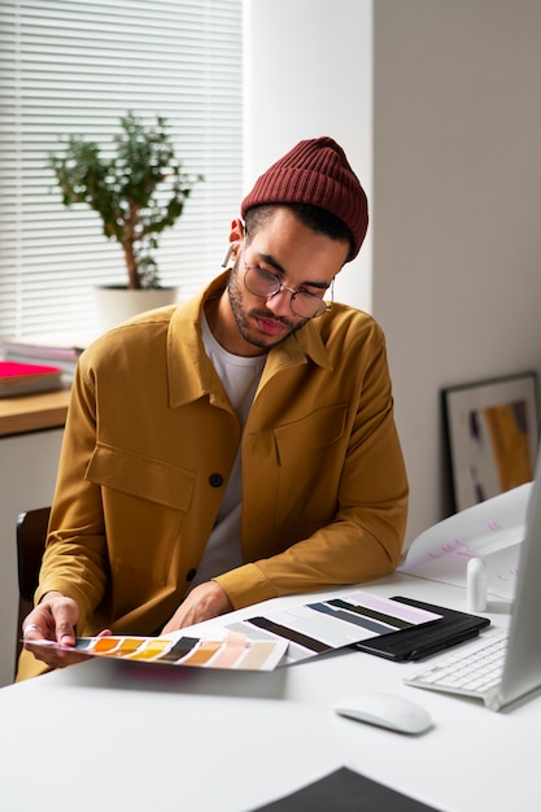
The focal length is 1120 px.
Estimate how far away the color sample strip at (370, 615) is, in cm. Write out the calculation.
Edges: (329, 600), (408, 627)
Real size ≈ 12.3 cm
Apparent size = √((408 − 329)² + (627 − 600)²) = 83 px
Depth = focal length × real size ÷ apparent size = 1120 × 12.3 ÷ 83 = 166.0 cm
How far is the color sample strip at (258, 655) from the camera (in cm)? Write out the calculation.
Edges: (236, 667), (286, 645)
Real size ≈ 7.1 cm
Apparent size = √((286 − 236)² + (667 − 645)²) = 55 px
Depth = focal length × real size ÷ apparent size = 1120 × 7.1 ÷ 55 = 144.6 cm
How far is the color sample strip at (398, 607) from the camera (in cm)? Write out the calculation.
Edges: (346, 594), (432, 621)
Real size ≈ 13.5 cm
Apparent size = √((432 − 346)² + (621 − 594)²) = 90 px
Depth = focal length × real size ÷ apparent size = 1120 × 13.5 ÷ 90 = 168.0 cm
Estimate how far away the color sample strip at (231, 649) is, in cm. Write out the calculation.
Edges: (239, 634), (220, 668)
Real size ≈ 5.1 cm
Apparent size = √((239 − 220)² + (668 − 634)²) = 39 px
Depth = focal length × real size ÷ apparent size = 1120 × 5.1 ÷ 39 = 146.5 cm
